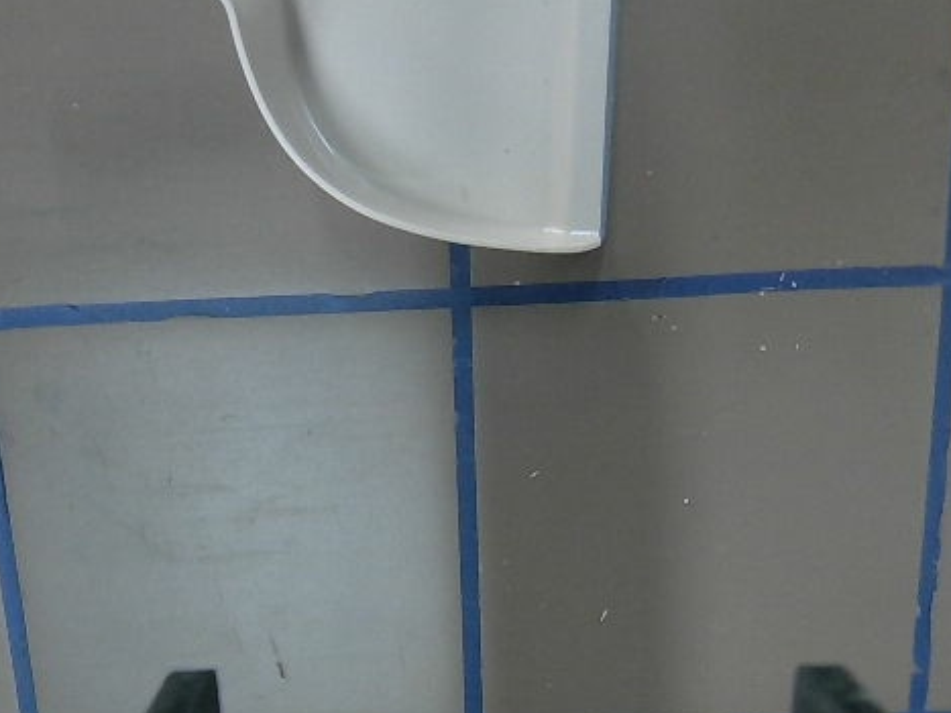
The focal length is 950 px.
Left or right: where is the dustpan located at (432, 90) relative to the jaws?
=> Easy: left.
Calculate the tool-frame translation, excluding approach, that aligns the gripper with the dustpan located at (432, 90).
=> Move the gripper 2.1 cm left and 14.1 cm up.
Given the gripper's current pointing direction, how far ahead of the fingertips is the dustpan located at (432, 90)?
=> Something like 31.6 cm.
